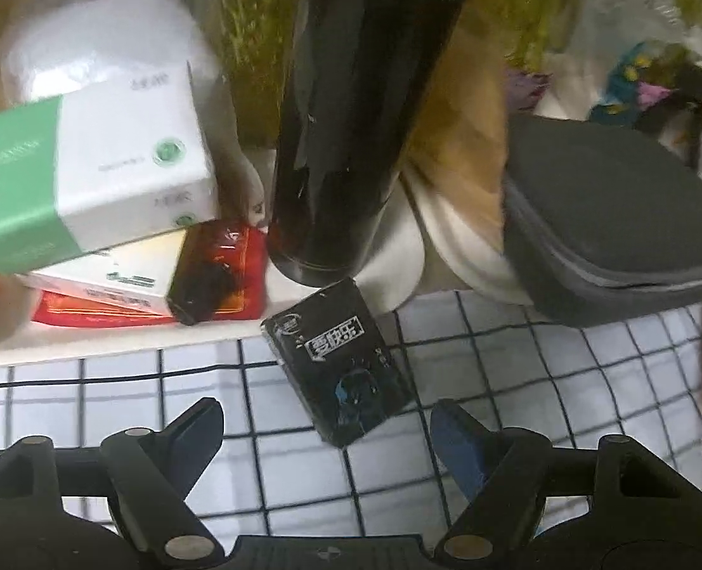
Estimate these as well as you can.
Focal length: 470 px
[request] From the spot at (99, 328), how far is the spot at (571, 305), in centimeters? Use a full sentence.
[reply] The spot at (99, 328) and the spot at (571, 305) are 27.4 cm apart.
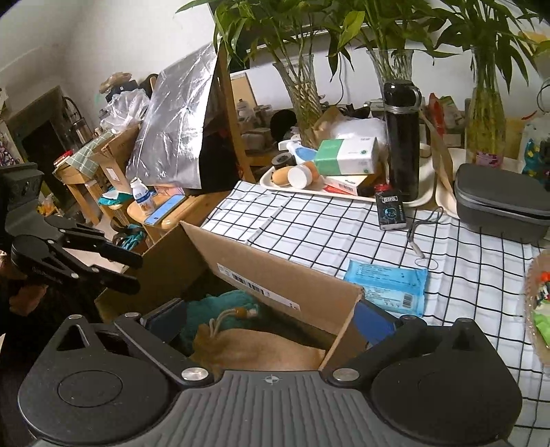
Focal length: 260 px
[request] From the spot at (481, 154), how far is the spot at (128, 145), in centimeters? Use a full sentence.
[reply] The spot at (481, 154) and the spot at (128, 145) are 124.5 cm apart.
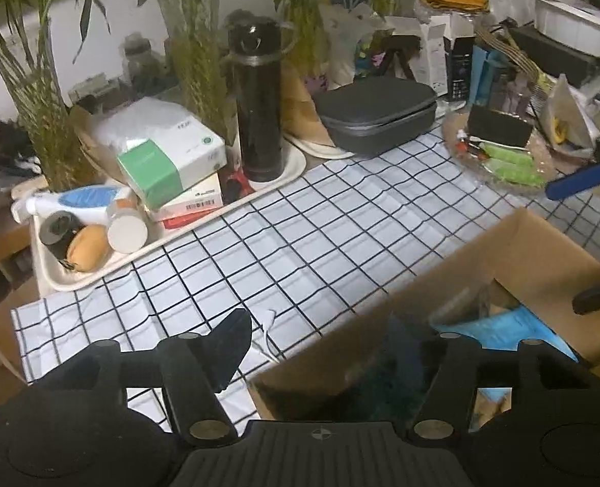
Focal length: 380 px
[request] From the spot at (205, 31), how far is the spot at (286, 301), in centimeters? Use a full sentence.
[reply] The spot at (205, 31) and the spot at (286, 301) are 41.0 cm apart.
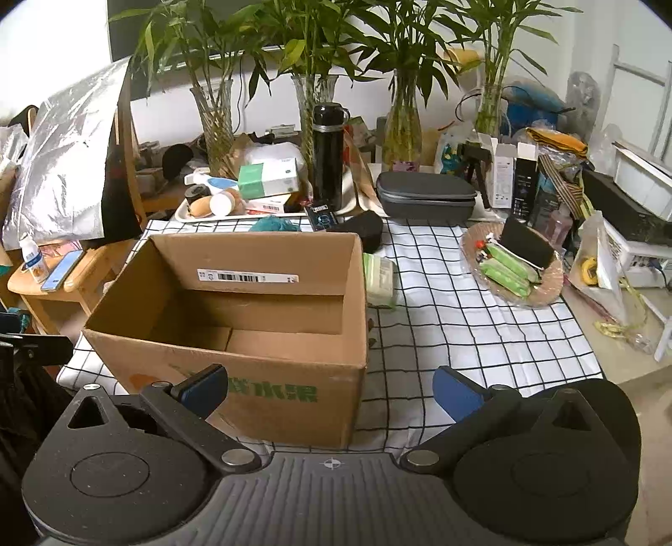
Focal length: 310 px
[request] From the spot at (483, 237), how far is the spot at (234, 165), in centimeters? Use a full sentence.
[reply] The spot at (483, 237) and the spot at (234, 165) are 60.1 cm apart.
